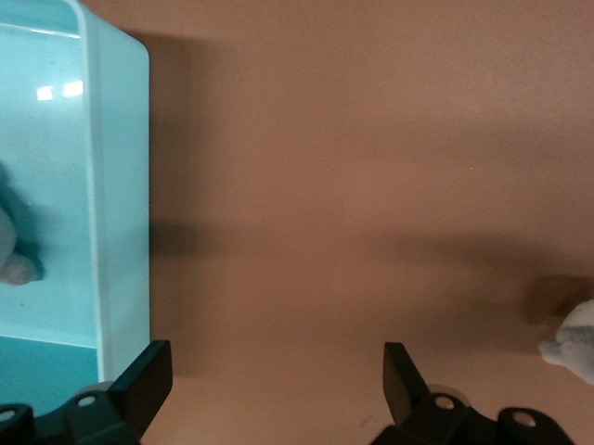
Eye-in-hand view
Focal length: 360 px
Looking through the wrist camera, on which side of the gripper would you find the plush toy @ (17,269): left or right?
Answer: Left.
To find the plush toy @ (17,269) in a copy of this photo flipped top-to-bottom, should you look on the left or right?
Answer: Left.
